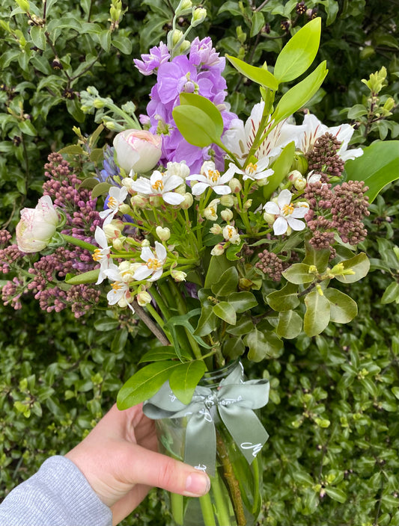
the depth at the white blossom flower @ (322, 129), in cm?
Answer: about 42.3 cm
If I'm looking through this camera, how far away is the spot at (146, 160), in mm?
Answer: about 403 mm
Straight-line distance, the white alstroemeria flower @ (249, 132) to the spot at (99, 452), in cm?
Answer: about 34.7 cm
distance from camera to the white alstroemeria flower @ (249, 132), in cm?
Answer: about 41.8 cm
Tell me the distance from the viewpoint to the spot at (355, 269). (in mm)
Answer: about 402 mm
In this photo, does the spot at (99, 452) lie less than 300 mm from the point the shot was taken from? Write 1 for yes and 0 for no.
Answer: 0
